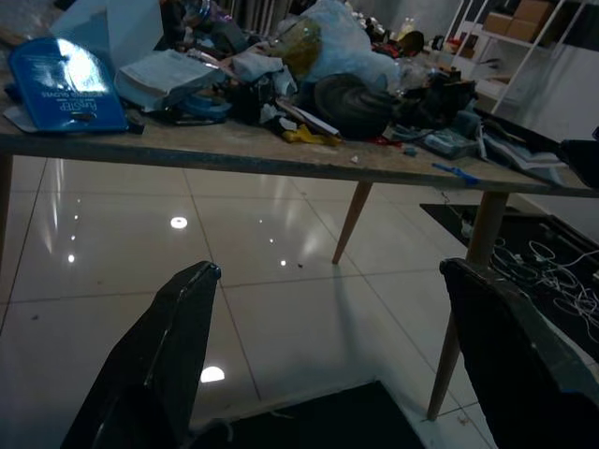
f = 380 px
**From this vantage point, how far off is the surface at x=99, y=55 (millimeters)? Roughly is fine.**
around 418 mm

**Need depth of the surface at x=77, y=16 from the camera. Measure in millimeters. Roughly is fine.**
around 409 mm

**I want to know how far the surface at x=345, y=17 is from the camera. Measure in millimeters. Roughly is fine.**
around 576 mm

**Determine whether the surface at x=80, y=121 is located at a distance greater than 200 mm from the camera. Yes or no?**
yes

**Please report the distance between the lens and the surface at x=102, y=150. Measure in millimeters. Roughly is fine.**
around 342 mm

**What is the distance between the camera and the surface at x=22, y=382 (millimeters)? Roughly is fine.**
around 828 mm

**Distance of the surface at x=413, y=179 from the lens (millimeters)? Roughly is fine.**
around 495 mm

